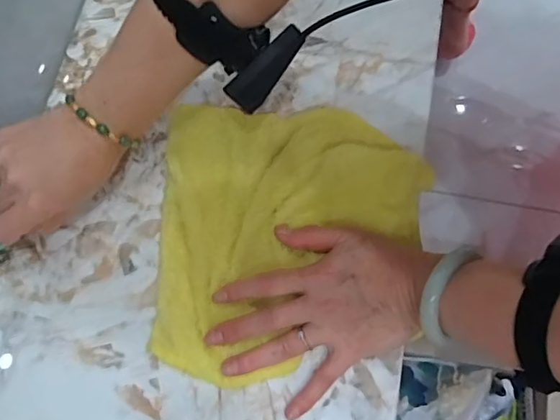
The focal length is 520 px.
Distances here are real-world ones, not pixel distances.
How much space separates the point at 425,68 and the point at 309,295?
238 millimetres

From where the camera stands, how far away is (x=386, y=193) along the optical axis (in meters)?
0.420

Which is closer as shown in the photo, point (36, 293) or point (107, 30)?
point (36, 293)

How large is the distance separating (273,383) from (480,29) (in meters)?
0.675

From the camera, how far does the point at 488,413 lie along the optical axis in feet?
1.592

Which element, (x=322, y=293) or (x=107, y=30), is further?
(x=107, y=30)

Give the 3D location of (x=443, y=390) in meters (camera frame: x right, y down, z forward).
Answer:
(0.141, 0.156, 0.450)

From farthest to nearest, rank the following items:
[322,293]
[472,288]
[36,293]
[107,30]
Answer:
[107,30]
[36,293]
[322,293]
[472,288]

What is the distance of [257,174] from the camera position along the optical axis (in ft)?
1.428

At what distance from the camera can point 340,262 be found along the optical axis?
0.380 metres

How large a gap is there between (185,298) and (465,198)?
49.5 centimetres

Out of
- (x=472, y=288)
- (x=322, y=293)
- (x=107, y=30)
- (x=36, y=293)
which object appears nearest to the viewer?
(x=472, y=288)

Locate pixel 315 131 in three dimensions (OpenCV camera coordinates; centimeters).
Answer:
(3.1, -6.8, 44.7)

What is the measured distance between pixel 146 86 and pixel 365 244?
194 millimetres

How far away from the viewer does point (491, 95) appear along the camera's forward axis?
80.0 centimetres

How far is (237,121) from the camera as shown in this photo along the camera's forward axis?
0.452m

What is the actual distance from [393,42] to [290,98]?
4.37 inches

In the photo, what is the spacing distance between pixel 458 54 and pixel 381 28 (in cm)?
35.2

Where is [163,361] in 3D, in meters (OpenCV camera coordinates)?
(-0.088, 0.115, 0.394)

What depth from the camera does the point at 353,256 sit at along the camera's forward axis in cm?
38.2

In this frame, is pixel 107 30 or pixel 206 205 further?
pixel 107 30

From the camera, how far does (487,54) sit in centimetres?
81.5

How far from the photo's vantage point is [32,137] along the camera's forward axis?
371 millimetres
